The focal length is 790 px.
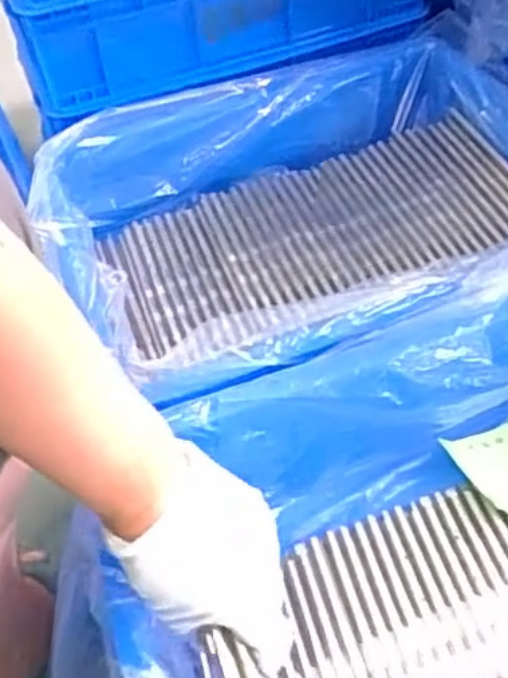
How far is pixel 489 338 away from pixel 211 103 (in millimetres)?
348

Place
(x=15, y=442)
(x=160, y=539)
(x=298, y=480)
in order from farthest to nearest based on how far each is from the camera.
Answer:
(x=298, y=480)
(x=160, y=539)
(x=15, y=442)

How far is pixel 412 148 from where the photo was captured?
0.733 meters

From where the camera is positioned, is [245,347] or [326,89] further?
[326,89]

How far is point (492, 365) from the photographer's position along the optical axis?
51.2 centimetres

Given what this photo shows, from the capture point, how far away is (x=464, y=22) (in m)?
0.740

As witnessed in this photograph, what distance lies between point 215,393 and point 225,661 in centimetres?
15.3

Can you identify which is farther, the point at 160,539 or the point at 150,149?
the point at 150,149

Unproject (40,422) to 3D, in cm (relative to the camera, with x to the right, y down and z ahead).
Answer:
(-9.0, 3.5, 33.7)

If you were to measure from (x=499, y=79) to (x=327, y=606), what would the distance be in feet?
1.595

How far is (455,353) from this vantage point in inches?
20.22

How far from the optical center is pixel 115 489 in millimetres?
373

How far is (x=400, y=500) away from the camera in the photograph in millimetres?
550

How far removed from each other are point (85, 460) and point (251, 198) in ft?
1.320

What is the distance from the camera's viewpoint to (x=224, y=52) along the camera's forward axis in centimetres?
74.6

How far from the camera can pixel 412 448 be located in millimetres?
569

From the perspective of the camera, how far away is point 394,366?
19.90 inches

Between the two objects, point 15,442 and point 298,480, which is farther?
point 298,480

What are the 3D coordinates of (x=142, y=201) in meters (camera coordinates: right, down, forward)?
(-0.102, -0.126, 0.720)

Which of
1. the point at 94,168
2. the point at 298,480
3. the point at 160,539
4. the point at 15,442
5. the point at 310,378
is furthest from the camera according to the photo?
the point at 94,168

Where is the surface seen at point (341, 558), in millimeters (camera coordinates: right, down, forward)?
(57, 144, 534)

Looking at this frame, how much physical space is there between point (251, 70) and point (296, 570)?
471 millimetres

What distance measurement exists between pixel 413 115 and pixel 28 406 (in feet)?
1.795
